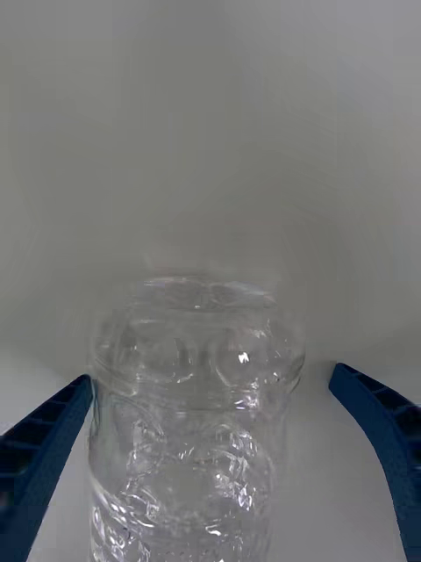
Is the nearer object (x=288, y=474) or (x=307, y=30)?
(x=307, y=30)

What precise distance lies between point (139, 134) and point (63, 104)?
3.0 cm

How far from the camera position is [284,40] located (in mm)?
116

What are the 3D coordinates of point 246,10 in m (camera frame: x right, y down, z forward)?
(0.014, -0.092, 0.115)

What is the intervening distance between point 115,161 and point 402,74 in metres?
0.104

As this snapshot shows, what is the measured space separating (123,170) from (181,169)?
0.022m

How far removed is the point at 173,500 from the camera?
146 mm

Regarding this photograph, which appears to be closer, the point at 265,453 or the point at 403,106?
the point at 403,106

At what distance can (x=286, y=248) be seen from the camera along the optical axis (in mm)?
129

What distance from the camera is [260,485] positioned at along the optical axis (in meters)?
0.148

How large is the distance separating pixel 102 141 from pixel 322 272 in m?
0.095

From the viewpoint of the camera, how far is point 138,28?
11.9cm

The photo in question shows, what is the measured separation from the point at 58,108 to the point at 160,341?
3.73 inches

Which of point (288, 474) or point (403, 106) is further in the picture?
point (288, 474)

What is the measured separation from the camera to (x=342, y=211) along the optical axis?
4.92 inches

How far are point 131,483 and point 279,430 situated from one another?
67 millimetres

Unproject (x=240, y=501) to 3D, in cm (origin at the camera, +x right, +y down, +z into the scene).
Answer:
(1.5, 9.5, 14.9)

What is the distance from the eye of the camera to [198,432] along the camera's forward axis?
0.141m

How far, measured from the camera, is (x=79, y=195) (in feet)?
0.429

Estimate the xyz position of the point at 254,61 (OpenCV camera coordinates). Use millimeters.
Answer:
(17, -77, 118)

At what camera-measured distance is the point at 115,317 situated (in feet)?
0.450
